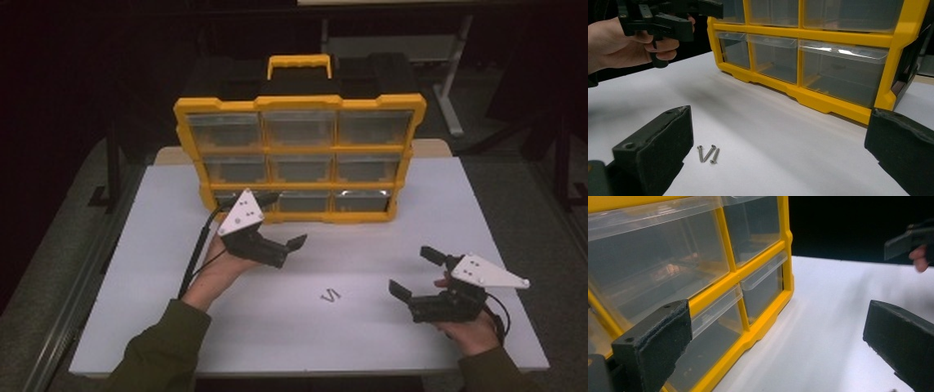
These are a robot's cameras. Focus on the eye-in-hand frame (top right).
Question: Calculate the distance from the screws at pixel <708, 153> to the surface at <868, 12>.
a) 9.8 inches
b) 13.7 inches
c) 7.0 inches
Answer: a) 9.8 inches

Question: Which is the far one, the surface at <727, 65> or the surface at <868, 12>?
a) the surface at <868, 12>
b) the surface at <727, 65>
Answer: b) the surface at <727, 65>

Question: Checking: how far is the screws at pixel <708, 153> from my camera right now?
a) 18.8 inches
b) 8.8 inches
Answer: b) 8.8 inches

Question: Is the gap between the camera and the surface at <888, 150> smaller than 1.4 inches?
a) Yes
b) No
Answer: b) No

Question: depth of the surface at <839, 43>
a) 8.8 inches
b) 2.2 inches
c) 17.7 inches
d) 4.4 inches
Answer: a) 8.8 inches

